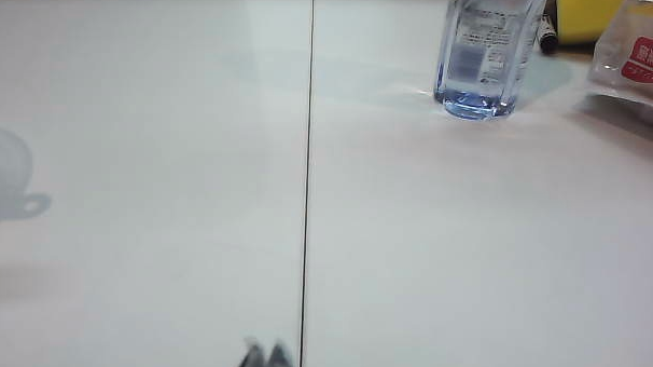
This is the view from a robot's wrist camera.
Advance the TCP 40 cm along its approach direction: would it remain short of the plastic packet at (631, 57)? -> No.
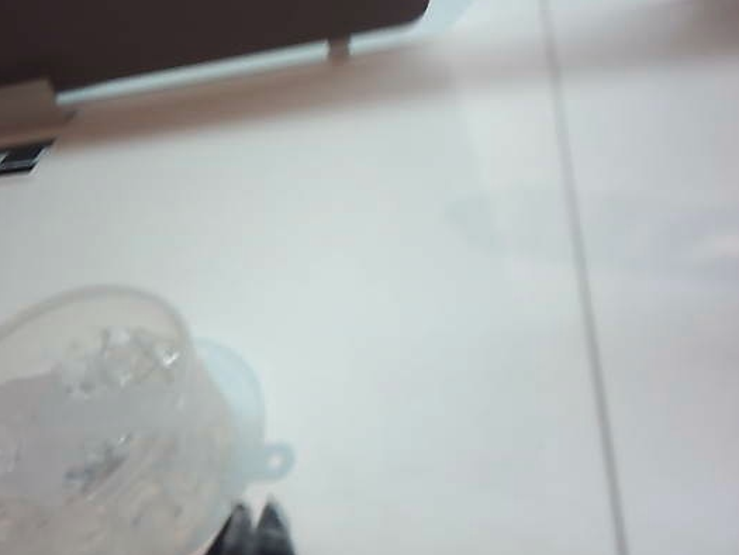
Advance the TCP 6.8 cm along its approach direction: would it remain short of the tub at (71, 452)? -> Yes.
